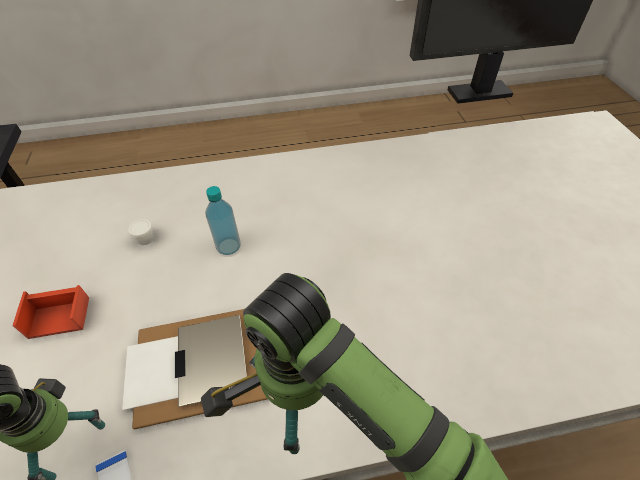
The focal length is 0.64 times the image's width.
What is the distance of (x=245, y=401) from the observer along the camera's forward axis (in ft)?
2.730

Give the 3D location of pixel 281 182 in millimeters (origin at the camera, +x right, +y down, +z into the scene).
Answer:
(-118, -176, 1269)

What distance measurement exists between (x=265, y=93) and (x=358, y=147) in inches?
64.55

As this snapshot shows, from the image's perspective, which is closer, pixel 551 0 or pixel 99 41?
pixel 551 0

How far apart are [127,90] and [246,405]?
241.0 cm

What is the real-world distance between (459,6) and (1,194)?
151.4 cm

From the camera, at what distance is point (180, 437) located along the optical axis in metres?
0.799

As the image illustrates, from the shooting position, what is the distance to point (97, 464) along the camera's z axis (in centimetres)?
76.7

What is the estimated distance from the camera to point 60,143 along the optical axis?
2.636 m

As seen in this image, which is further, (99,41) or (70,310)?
(99,41)

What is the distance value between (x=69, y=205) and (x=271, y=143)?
1.547m

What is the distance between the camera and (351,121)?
2758 millimetres

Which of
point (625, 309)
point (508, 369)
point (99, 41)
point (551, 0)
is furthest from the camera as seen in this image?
point (99, 41)

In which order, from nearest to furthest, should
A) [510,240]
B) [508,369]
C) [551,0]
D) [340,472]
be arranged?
[340,472], [508,369], [510,240], [551,0]

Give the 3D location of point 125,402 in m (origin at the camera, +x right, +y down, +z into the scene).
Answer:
(-0.390, 0.326, 0.830)

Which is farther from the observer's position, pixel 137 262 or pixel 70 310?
pixel 137 262

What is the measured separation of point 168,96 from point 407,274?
2262 millimetres

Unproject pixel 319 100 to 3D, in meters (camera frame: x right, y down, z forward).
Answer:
(-0.003, -0.950, 2.823)

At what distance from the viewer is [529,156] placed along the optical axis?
133.7cm

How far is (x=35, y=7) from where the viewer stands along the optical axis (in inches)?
85.55

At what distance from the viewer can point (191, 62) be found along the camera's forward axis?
8.331 feet

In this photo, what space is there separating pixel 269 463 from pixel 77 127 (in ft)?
8.592

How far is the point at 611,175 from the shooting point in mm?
1274
